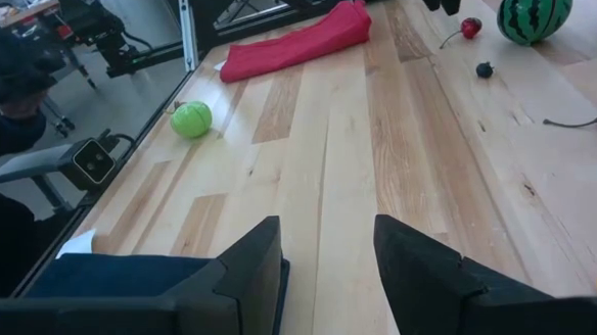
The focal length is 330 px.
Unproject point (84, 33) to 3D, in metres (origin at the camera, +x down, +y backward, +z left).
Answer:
(-0.291, -0.714, 0.463)

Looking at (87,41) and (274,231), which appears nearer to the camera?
(274,231)

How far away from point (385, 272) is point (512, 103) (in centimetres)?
27.3

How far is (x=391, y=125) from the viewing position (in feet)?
1.06

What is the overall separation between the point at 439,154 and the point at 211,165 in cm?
23.2

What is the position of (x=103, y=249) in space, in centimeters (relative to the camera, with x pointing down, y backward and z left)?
(7.8, -31.2, 18.5)

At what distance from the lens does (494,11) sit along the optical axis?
440mm

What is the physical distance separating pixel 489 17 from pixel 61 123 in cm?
347.9

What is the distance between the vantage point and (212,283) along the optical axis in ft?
0.20

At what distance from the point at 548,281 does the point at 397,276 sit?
0.15 meters

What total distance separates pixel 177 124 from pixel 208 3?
403 millimetres

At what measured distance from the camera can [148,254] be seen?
28.4cm

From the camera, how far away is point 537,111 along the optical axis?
0.28 metres

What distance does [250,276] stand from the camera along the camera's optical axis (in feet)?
0.21

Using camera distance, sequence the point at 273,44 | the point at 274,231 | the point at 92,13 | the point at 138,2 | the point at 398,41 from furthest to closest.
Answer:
the point at 138,2
the point at 92,13
the point at 273,44
the point at 398,41
the point at 274,231

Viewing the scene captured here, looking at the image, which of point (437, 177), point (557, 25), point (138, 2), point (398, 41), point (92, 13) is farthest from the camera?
point (138, 2)

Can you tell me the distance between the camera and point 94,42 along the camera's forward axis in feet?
2.43

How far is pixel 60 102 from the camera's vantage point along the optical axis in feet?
11.55

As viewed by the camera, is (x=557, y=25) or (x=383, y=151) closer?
(x=383, y=151)

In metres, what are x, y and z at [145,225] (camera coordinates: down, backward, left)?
(0.056, -0.321, 0.148)

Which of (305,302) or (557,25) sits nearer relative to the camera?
(305,302)

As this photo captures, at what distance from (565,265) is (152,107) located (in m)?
0.56

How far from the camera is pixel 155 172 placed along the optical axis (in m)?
0.39
